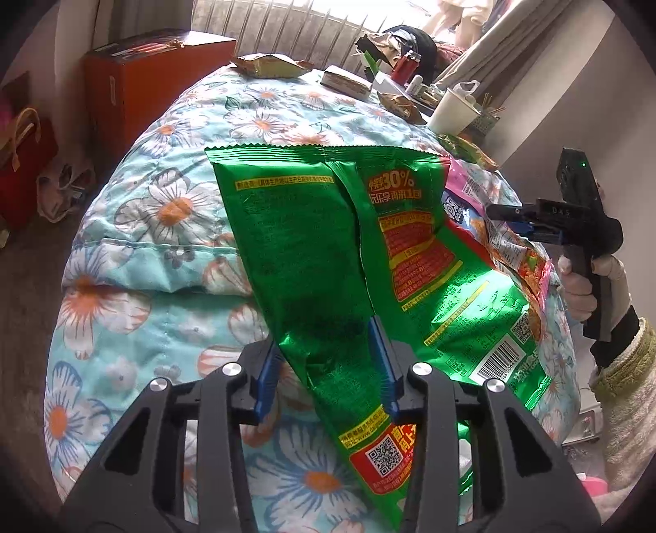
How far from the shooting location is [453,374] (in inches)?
5.05

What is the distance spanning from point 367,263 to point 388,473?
0.109m

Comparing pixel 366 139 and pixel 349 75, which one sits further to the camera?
pixel 349 75

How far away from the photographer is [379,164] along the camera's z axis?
6.05 inches

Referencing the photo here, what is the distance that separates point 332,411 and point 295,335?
0.039 meters

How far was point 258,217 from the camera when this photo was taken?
0.099 m

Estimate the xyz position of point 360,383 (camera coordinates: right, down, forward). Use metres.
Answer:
(0.014, 0.057, 0.107)

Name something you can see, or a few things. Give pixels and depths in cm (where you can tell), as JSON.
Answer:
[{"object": "floral quilt", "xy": [164, 213], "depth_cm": 11.9}, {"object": "orange box", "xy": [135, 86]}, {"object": "pink bag", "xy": [513, 250], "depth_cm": 24.3}, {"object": "large green snack bag", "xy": [312, 246], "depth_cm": 11.2}, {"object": "red bag", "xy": [21, 164]}]

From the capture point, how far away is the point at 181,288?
4.36 inches

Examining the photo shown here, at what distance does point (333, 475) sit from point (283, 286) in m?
0.098

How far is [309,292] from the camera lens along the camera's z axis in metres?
0.109

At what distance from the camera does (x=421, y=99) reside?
89.6 centimetres

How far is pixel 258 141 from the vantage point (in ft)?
0.595

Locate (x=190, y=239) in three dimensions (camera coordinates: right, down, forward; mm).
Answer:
(-75, -11, 120)

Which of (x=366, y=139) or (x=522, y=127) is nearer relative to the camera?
(x=366, y=139)

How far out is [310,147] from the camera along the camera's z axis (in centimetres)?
12.6

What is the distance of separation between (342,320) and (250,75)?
322 millimetres
